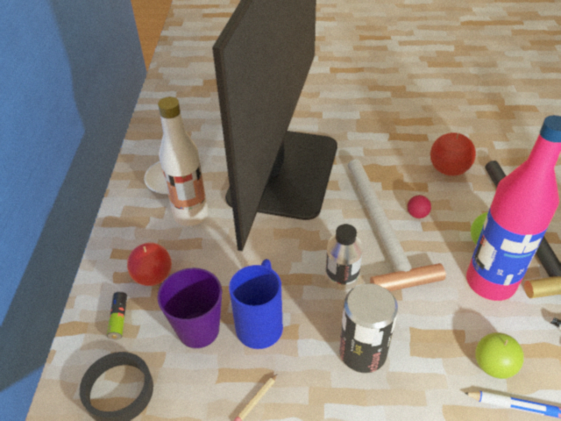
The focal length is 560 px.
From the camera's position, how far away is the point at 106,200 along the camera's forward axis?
39.23 inches

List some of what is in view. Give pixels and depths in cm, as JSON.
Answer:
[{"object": "hammer", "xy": [391, 241], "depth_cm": 88.4}, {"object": "mug", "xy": [255, 292], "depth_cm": 80.1}, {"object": "monitor", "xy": [263, 110], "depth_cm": 78.4}, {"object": "cup", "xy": [190, 303], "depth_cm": 81.1}]

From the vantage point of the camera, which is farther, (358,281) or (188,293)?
(358,281)

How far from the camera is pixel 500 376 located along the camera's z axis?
725 mm

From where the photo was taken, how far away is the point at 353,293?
0.702 meters

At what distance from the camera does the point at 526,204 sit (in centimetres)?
69.5

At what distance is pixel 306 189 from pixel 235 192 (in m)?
0.295

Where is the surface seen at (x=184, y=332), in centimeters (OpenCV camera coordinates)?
(-12.8, 16.3, 74.8)

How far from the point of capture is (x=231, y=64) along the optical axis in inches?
24.00

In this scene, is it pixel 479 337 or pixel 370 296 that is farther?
pixel 479 337

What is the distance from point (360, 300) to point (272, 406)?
0.185 meters

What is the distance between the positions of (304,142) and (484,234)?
1.358ft

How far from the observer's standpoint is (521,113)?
3.736 feet

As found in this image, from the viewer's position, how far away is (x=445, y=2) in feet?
4.809

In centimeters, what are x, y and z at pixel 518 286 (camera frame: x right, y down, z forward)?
(35.1, 11.2, 82.8)

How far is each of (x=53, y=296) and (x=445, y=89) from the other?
2.983 feet

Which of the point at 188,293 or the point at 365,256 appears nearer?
the point at 188,293

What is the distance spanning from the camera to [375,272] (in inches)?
34.45
